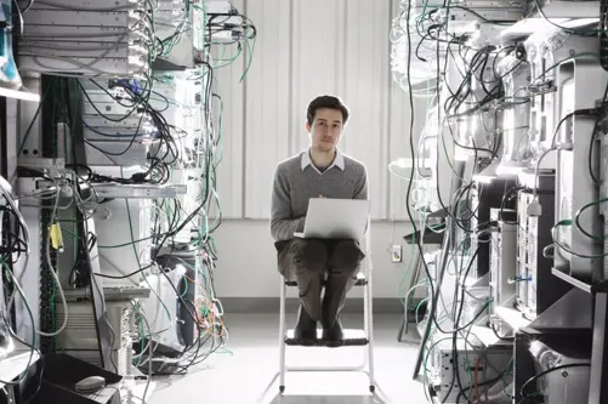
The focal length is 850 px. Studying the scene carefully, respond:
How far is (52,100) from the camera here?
3264 mm

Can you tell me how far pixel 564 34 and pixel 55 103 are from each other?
73.9 inches

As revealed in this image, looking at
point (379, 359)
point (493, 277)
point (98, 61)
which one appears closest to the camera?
point (98, 61)

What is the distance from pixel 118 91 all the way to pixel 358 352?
2411mm

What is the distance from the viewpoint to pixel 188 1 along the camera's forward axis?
12.4ft

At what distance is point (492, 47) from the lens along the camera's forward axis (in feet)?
11.7

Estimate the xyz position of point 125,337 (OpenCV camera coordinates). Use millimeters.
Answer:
(-745, 569, 3590)

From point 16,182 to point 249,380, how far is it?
206 centimetres

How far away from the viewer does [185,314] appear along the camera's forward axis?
4922 mm

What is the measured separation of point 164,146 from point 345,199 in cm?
90

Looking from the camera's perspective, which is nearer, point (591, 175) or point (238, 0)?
point (591, 175)

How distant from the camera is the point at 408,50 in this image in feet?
14.4

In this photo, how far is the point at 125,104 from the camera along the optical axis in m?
3.50

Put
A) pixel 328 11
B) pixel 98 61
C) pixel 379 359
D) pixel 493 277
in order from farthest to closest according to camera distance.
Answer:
pixel 328 11
pixel 379 359
pixel 493 277
pixel 98 61

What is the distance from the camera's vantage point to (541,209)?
268 centimetres

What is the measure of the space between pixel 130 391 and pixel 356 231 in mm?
1295

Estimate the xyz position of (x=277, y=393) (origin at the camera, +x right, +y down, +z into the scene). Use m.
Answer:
(-0.13, 0.96, 4.28)

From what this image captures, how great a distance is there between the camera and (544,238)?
9.08ft

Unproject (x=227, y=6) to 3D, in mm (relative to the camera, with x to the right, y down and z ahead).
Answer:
(-465, -1192, 5238)

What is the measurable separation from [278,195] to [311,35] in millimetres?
2171

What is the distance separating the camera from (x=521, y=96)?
3200mm

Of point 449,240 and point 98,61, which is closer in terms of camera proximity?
point 98,61

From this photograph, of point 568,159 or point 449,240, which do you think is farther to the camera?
point 449,240
